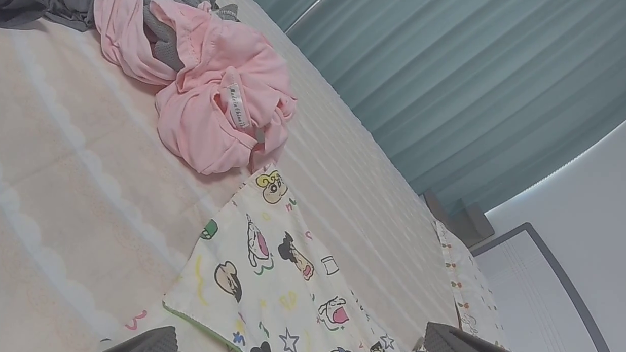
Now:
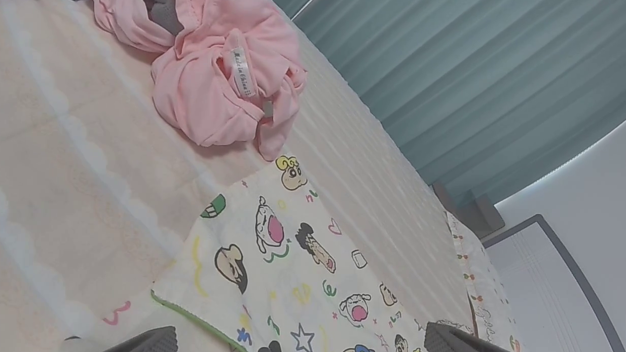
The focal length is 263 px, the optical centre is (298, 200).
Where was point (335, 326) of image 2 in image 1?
[318, 330]
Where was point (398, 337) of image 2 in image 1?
[378, 341]
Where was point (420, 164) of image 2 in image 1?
[412, 173]
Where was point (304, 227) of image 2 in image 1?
[287, 239]
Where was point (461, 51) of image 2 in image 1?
[452, 64]
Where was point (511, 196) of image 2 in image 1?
[501, 204]
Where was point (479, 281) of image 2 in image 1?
[466, 289]
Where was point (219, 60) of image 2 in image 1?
[216, 96]
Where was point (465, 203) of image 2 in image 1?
[456, 212]
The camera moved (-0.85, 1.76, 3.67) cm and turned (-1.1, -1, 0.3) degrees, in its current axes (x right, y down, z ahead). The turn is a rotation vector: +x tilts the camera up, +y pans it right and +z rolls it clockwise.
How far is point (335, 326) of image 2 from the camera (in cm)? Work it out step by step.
Match in image 1: (318, 330)
Lens distortion: too large to triangulate
Depth ≈ 24.5 cm
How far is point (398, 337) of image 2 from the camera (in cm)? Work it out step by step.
Match in image 1: (378, 341)
Lens distortion: too large to triangulate
Depth ≈ 31.2 cm
